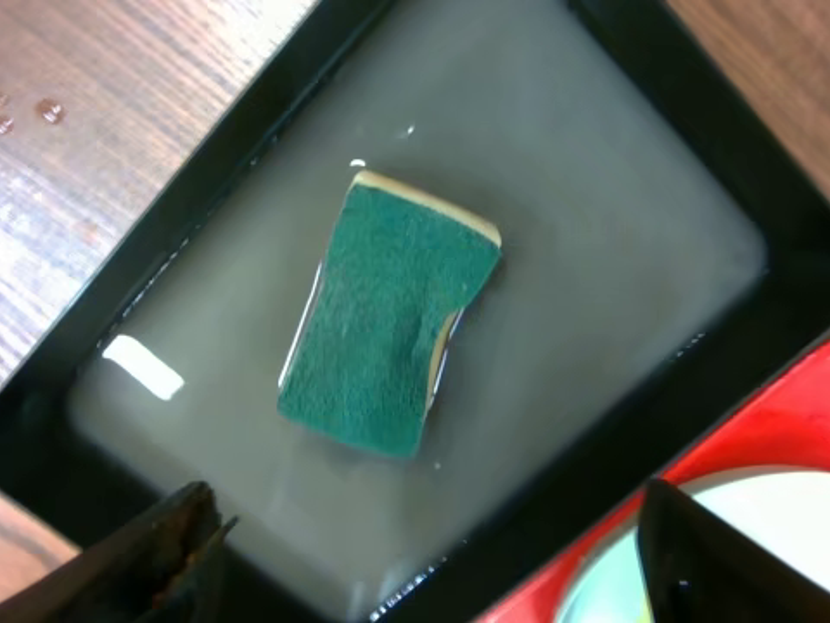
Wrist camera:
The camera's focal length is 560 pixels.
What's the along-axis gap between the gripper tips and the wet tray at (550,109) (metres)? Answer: 0.143
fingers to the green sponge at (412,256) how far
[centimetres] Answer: 10.4
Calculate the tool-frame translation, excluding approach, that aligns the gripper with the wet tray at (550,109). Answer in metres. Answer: 0.044 right; 0.049 up
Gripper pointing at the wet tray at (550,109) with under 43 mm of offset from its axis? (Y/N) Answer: N
